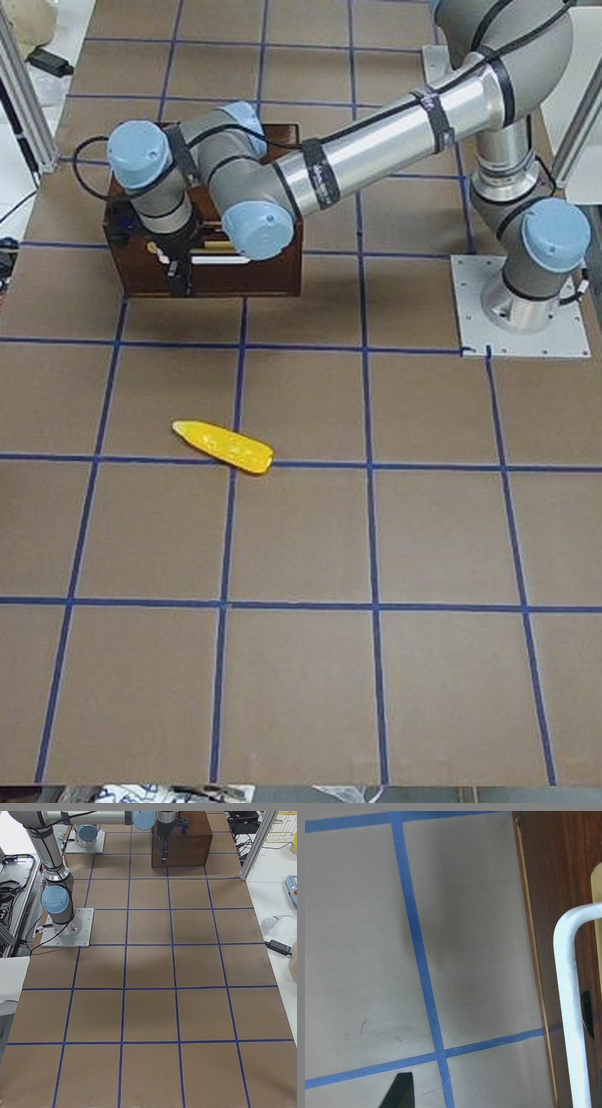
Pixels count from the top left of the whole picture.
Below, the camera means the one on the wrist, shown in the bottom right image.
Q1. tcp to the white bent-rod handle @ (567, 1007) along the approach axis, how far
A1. Roughly 15mm ahead of the tips.

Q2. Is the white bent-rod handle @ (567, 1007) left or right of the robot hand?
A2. For the white bent-rod handle @ (567, 1007), it's right.

